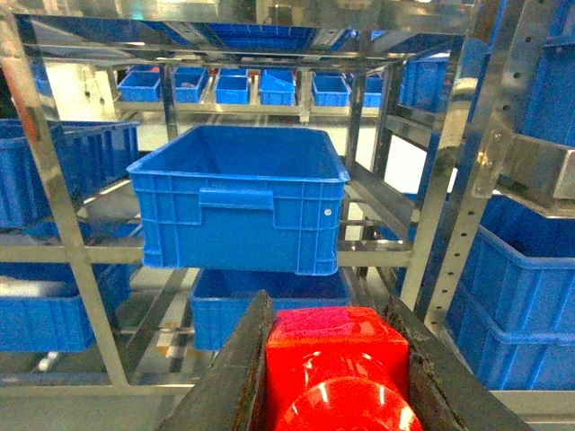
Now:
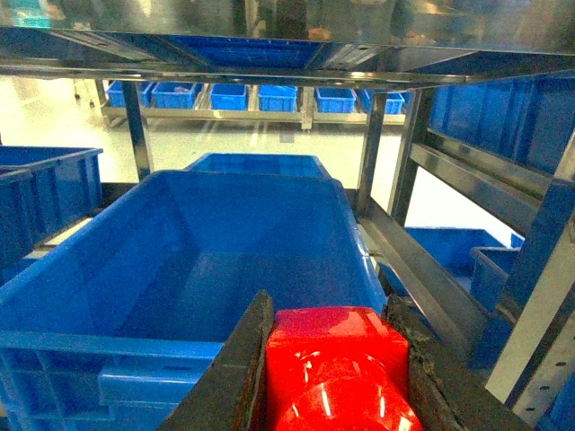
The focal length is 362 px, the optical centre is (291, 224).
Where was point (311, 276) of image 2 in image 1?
hidden
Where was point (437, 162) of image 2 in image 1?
[408, 129]
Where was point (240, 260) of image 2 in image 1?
hidden
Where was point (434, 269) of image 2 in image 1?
[397, 197]
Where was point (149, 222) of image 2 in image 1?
[194, 157]
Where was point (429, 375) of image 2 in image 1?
on the gripper
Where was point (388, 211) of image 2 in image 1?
[370, 173]
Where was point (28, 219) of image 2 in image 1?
[95, 166]
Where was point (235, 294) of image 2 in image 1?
hidden
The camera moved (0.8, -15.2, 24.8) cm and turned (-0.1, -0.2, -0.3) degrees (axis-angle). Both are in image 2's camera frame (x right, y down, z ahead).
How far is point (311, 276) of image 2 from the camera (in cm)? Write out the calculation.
Same point in image 1: hidden, so can't triangulate
Depth by eye: about 63.7 cm
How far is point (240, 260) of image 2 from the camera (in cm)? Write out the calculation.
Same point in image 1: hidden, so can't triangulate
Depth by eye: about 67.6 cm
